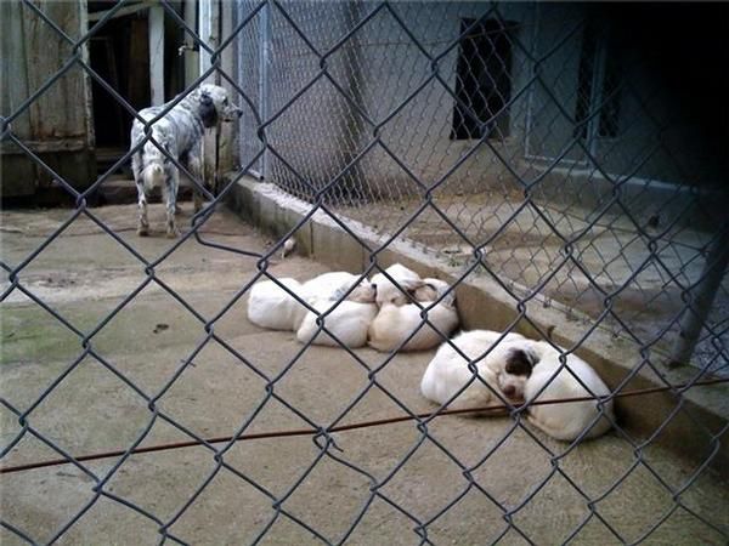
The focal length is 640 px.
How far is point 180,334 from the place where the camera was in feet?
10.9

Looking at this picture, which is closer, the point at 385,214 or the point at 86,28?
the point at 385,214

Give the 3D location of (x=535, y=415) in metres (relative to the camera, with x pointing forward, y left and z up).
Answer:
(2.34, -0.62, -0.52)

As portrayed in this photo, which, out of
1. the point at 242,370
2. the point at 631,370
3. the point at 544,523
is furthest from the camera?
the point at 242,370

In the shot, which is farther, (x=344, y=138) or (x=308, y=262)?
(x=344, y=138)

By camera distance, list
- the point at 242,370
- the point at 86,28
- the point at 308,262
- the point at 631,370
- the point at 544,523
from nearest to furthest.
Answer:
1. the point at 544,523
2. the point at 631,370
3. the point at 242,370
4. the point at 308,262
5. the point at 86,28

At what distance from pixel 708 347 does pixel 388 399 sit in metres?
1.29

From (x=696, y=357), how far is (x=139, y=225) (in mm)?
4896

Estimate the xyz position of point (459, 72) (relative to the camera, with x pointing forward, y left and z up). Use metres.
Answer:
(6.86, -1.02, 2.16)

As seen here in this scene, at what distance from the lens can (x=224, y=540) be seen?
1.72m

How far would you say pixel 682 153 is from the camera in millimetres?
4793

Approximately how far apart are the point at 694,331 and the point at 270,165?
4660 mm

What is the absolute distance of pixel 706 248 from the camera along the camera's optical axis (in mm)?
2186

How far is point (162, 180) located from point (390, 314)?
11.1ft

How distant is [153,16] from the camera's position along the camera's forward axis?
8164 millimetres

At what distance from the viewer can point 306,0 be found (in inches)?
231

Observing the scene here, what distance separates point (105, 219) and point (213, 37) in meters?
2.20

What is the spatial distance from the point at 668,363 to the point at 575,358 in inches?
12.2

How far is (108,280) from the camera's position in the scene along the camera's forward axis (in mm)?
4324

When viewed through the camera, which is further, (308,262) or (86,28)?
(86,28)

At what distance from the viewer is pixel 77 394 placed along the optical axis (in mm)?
2562

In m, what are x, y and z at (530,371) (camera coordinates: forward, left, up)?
(2.38, -0.62, -0.37)

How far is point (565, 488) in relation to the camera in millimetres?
1984
